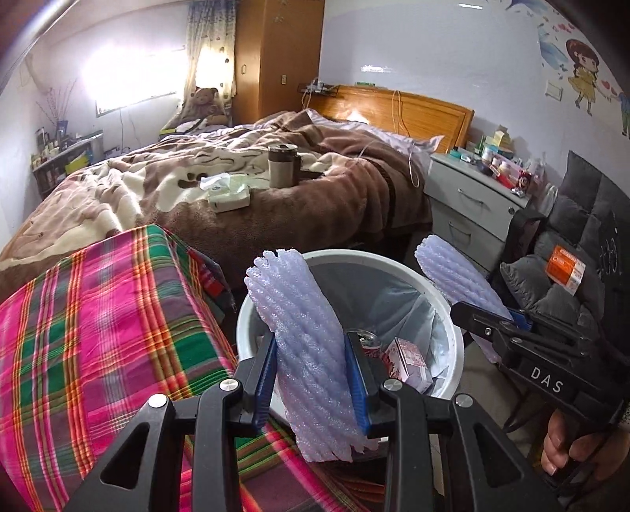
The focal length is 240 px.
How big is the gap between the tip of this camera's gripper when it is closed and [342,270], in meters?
0.202

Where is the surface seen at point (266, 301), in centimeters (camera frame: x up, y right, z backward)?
(-1.3, -2.3, -12.1)

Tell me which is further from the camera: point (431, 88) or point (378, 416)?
point (431, 88)

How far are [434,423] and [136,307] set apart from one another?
0.941ft

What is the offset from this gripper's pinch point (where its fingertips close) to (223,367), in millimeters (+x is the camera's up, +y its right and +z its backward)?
(-45, -78, -60)

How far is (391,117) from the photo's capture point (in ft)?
3.750

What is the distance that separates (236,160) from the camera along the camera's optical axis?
0.706 meters

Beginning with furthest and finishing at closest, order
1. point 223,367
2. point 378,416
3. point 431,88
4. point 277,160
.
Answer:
point 431,88, point 277,160, point 223,367, point 378,416

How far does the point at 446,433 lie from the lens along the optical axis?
60 mm

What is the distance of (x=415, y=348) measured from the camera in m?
0.264

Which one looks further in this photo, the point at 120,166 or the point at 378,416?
the point at 120,166

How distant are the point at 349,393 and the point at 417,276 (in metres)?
0.232

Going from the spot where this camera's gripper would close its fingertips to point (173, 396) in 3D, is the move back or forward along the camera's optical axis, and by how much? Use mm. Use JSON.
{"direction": "forward", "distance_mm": 31}

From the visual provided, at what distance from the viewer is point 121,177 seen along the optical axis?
63.1 centimetres

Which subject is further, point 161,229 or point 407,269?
point 161,229

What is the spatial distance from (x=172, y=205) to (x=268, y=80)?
1.651 meters

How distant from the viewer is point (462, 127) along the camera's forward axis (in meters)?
0.832

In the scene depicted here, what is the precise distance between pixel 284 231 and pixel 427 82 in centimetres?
129.3

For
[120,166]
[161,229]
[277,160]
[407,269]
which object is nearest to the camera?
[407,269]

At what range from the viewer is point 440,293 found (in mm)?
270

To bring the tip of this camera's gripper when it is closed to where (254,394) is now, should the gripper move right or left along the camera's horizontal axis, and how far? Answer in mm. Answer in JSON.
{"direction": "left", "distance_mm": 19}

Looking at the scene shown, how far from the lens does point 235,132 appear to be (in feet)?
4.200

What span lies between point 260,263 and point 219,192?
459 millimetres

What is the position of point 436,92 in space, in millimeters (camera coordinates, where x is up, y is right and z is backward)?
(1029, 691, -928)

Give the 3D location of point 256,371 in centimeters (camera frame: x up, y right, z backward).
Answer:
(-3.7, -2.1, -8.6)

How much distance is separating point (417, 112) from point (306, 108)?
0.883 metres

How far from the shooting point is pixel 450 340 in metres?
0.229
